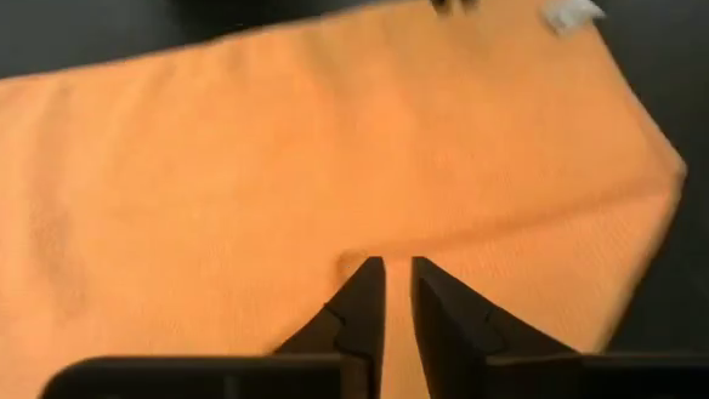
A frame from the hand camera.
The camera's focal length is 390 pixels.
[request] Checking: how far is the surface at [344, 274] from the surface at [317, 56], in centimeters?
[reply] 11.8 cm.
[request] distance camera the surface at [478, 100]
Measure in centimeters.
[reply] 17.2 cm.
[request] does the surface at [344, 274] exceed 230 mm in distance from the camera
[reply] No.
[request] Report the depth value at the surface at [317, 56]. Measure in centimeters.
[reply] 20.3 cm.
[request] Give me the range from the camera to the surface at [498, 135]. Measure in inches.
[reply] 6.4 in.
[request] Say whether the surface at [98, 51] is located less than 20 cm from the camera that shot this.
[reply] No.
